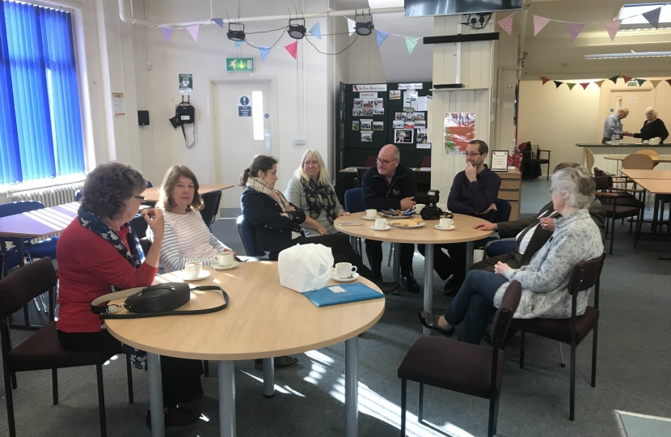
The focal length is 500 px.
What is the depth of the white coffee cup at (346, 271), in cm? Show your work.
Edges: (335, 269), (356, 269)
Physical size: about 9.3 cm
Size in pixels = 356 - 335 = 21 px
Distance = focal length * physical size / size in pixels = 500 * 9.3 / 21 = 221.4 cm
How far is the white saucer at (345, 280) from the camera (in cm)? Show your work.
Edges: (330, 277), (358, 277)
Physical size: about 12.4 cm
Size in pixels = 358 - 330 = 28 px
Distance = focal length * physical size / size in pixels = 500 * 12.4 / 28 = 221.4 cm
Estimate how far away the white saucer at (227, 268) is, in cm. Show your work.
Edges: (210, 265), (239, 263)
Physical size: about 14.3 cm
Size in pixels = sqrt((239 - 210)^2 + (265 - 263)^2) = 29 px
Distance = focal length * physical size / size in pixels = 500 * 14.3 / 29 = 246.6 cm
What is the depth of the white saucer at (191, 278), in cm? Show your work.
Edges: (179, 276), (210, 274)
Physical size: about 14.2 cm
Size in pixels = sqrt((210 - 179)^2 + (276 - 274)^2) = 31 px
Distance = focal length * physical size / size in pixels = 500 * 14.2 / 31 = 229.0 cm
